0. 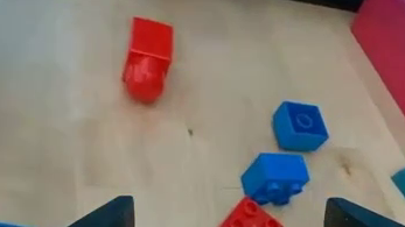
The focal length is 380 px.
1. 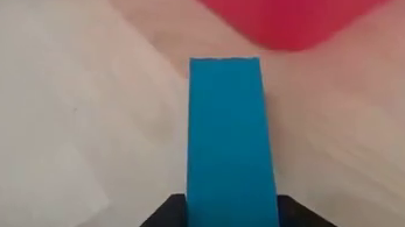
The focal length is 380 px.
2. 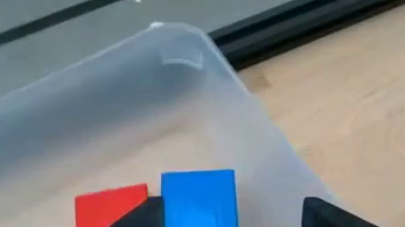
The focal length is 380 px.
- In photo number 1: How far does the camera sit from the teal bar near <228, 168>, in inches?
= 3.6
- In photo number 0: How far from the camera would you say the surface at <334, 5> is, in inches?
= 18.4
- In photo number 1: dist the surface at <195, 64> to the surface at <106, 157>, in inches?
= 1.4
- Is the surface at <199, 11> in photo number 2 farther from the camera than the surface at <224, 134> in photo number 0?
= yes
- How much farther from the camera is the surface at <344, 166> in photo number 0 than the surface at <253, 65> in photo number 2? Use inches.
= 2.8
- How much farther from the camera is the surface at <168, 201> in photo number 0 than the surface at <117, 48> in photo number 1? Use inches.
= 4.2
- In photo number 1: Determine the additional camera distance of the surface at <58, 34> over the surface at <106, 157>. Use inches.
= 1.1
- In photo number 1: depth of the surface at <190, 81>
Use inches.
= 4.2
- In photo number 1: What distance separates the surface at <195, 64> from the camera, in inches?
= 4.4
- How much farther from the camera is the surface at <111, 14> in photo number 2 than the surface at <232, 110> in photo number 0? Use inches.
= 49.3
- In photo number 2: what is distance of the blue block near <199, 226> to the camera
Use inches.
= 5.7
